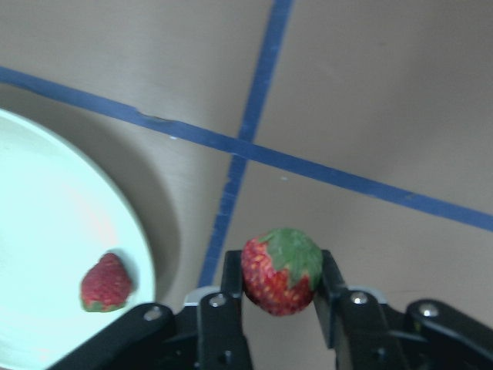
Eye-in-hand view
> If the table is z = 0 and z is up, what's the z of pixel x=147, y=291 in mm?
20
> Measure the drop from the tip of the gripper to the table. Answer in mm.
65
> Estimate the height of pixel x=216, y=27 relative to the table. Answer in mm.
0
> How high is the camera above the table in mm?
197
